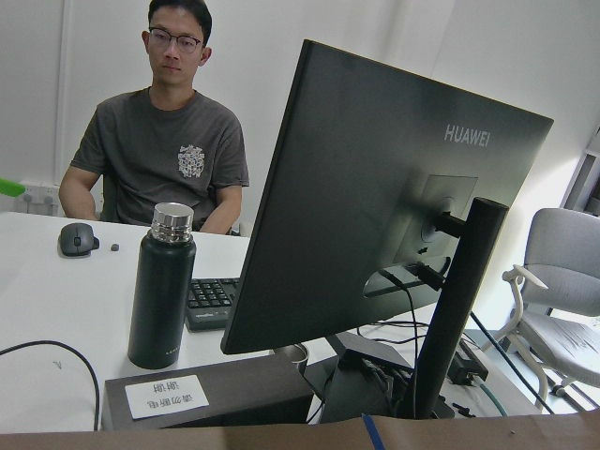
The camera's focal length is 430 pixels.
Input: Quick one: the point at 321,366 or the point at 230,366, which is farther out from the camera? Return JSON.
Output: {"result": "point at 321,366"}
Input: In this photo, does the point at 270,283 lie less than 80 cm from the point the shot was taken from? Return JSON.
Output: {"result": true}
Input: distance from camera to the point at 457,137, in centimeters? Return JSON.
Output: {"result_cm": 50.7}
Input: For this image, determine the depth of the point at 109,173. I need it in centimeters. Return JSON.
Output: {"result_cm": 135.3}
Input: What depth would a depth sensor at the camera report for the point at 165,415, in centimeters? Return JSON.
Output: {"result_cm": 44.6}
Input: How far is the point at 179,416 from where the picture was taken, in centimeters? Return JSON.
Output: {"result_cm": 45.0}
